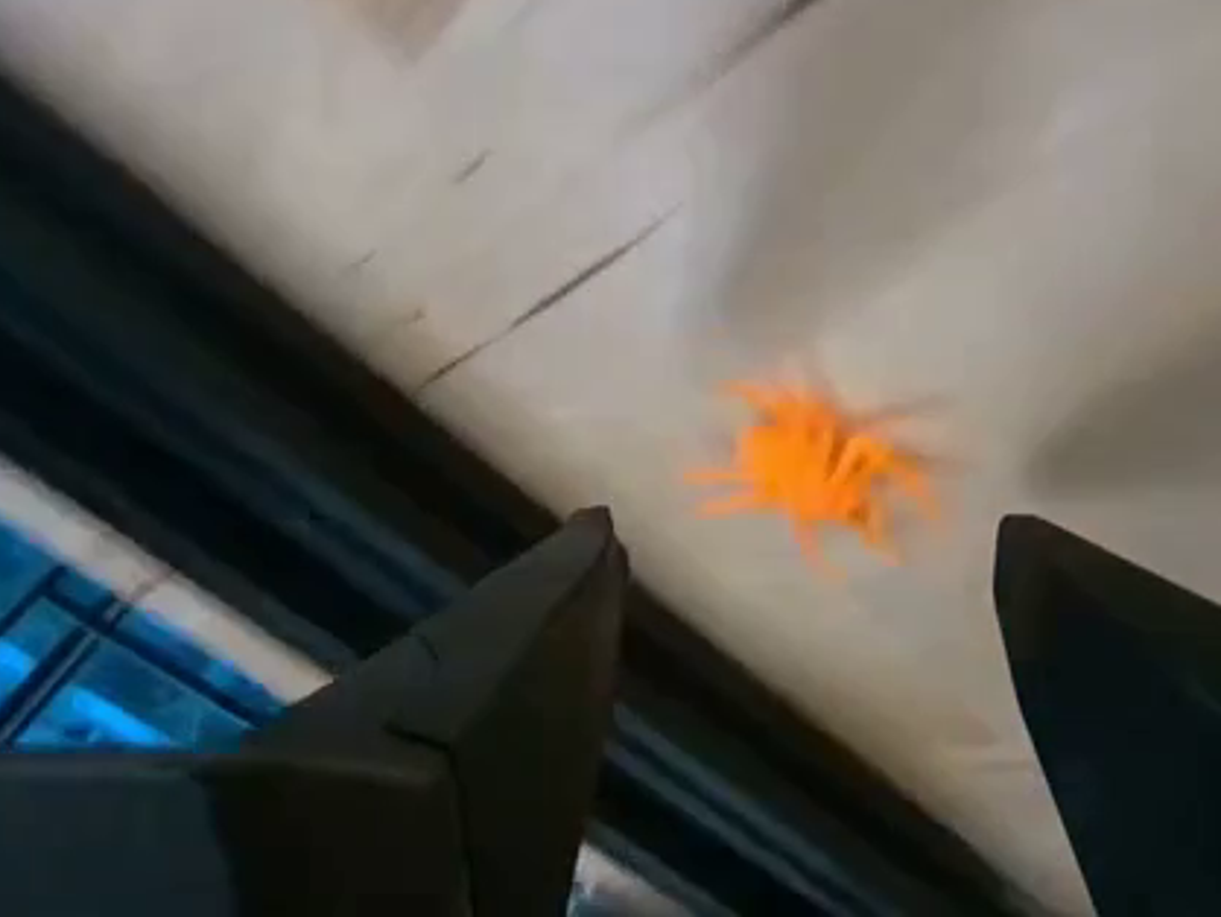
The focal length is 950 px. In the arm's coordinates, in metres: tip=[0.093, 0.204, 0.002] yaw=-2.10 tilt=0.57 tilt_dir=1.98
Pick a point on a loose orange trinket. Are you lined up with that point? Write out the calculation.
Loose orange trinket: pixel (813, 462)
Spot straight below the gripper: (846, 503)
Offset right in the picture ~ -0.004 m
Offset up in the picture ~ 0.006 m
Picture right, in the arm's axes = (cos(yaw), sin(yaw)) = (cos(-2.10), sin(-2.10)) = (-0.505, -0.863)
Picture up, in the arm's axes = (-sin(yaw), cos(yaw)) = (0.863, -0.505)
Move = offset right * picture right + offset up * picture up = -0.004 * (-0.505, -0.863) + 0.006 * (0.863, -0.505) = (0.007, 0.000) m
Goal = tip + move = (0.093, 0.204) + (0.007, 0.000) = (0.100, 0.204) m
Length of the move = sqrt(0.007**2 + 0.000**2) = 0.007 m
Lined up (within 0.02 m)? 0.007 < 0.02, so yes
